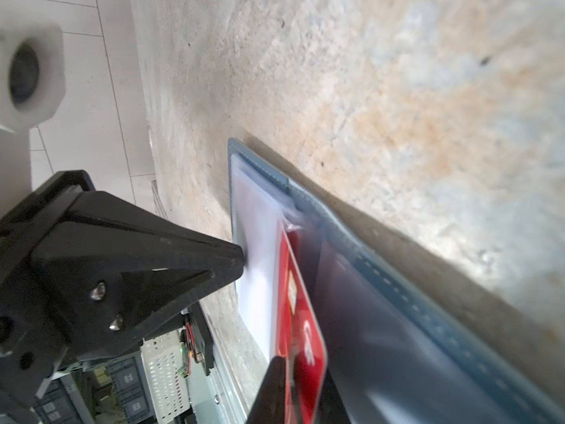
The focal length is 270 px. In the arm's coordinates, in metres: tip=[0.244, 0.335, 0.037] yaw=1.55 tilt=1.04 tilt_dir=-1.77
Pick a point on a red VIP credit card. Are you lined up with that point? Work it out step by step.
Red VIP credit card: at (301, 347)
Going straight down, the gripper lands at: (337, 346)
Error right in the picture ≈ 0.006 m (as if seen from straight overhead; perspective puts the point's pixel left of the landing spot)
Error up in the picture ≈ 0.013 m
Picture right, in the arm's axes = (cos(yaw), sin(yaw)) = (cos(1.55), sin(1.55)) = (0.021, 1.000)
Picture up, in the arm's axes = (-sin(yaw), cos(yaw)) = (-1.000, 0.021)
Move = error right × picture right + error up × picture up = 0.006 × (0.021, 1.000) + 0.013 × (-1.000, 0.021) = (-0.013, 0.006) m
Goal = tip + move = (0.244, 0.335) + (-0.013, 0.006) = (0.231, 0.341) m
Length of the move = √((-0.013)² + 0.006²) = 0.014 m
Lined up (within 0.02 m)? 0.014 < 0.02, so yes
